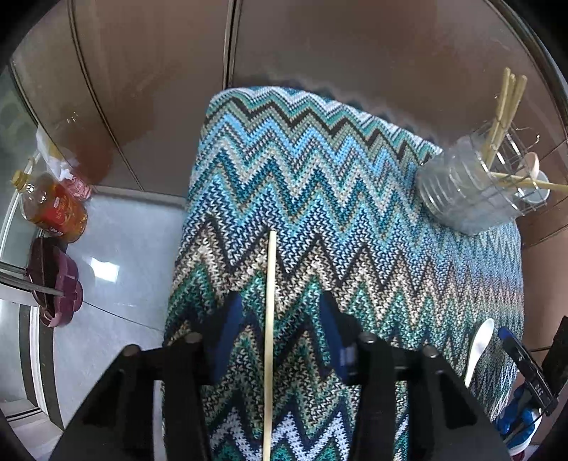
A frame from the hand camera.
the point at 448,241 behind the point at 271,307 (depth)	2.3in
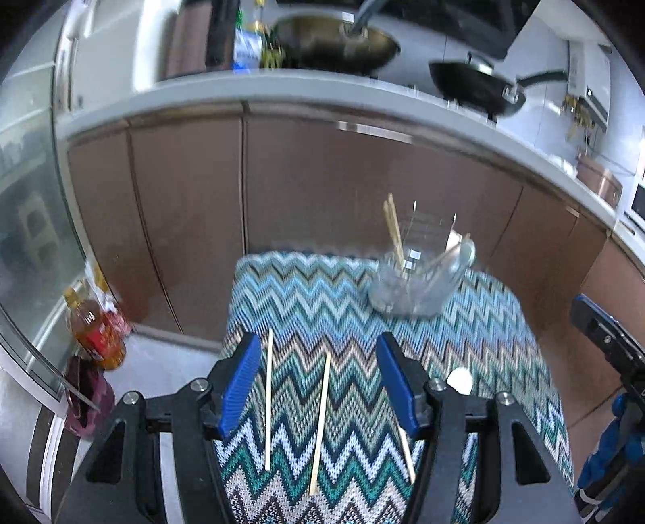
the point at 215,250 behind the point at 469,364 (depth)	7.1in
